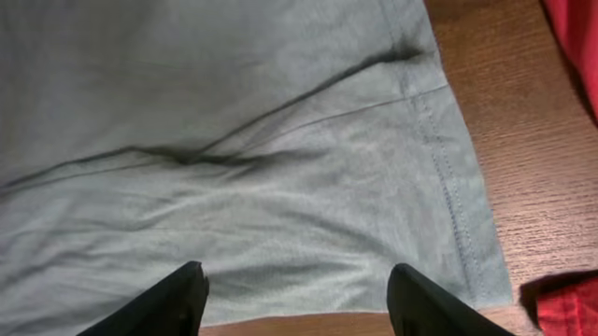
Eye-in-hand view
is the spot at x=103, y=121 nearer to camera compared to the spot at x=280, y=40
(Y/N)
N

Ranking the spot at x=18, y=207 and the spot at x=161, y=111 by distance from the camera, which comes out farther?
spot at x=18, y=207

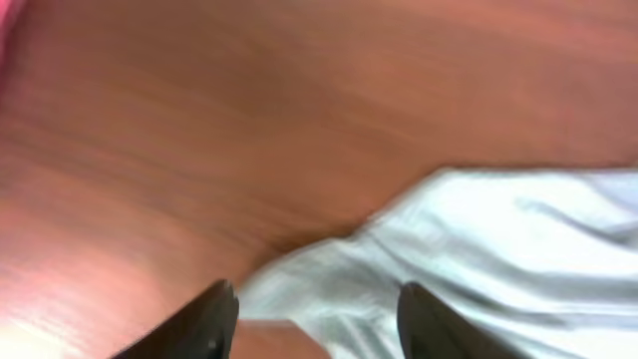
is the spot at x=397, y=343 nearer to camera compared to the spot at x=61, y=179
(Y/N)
Y

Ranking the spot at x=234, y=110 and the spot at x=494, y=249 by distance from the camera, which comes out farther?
spot at x=234, y=110

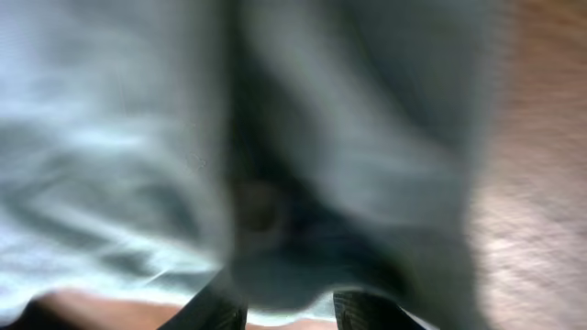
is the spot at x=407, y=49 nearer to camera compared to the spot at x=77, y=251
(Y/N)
Y

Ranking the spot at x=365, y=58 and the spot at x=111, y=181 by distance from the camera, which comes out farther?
spot at x=111, y=181

